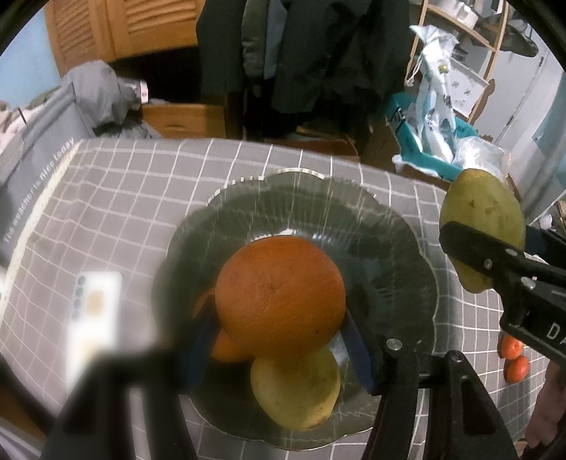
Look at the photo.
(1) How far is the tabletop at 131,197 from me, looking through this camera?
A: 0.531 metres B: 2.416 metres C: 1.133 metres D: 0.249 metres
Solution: D
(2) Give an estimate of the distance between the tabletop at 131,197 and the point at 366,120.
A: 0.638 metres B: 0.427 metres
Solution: A
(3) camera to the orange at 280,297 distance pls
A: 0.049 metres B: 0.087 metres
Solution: B
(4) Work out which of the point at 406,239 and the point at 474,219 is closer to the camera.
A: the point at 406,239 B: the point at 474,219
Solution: B
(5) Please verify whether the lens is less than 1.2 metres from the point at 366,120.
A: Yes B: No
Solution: A
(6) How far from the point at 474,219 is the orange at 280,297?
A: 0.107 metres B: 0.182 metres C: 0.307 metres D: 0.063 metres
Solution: A
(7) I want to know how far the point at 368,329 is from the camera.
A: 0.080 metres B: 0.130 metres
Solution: A
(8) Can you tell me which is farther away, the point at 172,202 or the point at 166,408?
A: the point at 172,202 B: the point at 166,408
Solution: A
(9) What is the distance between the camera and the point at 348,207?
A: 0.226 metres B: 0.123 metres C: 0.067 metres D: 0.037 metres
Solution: A
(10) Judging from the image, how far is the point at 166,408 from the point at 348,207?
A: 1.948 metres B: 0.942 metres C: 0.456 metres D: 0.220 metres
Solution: D
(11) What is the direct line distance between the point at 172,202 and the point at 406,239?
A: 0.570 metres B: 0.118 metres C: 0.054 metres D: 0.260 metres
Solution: D
